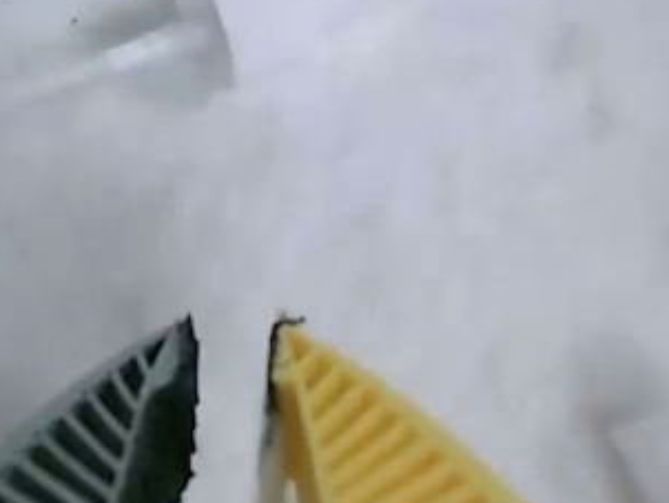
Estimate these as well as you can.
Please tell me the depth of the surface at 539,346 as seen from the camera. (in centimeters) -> That's 16.5 centimeters.
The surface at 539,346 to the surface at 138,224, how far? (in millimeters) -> Straight line: 68 millimeters.
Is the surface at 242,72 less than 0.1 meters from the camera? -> nope
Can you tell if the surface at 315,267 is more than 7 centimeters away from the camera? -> yep
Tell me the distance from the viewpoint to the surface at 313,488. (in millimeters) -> I'd estimate 115 millimeters.
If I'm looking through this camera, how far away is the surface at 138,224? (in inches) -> The depth is 6.4 inches.
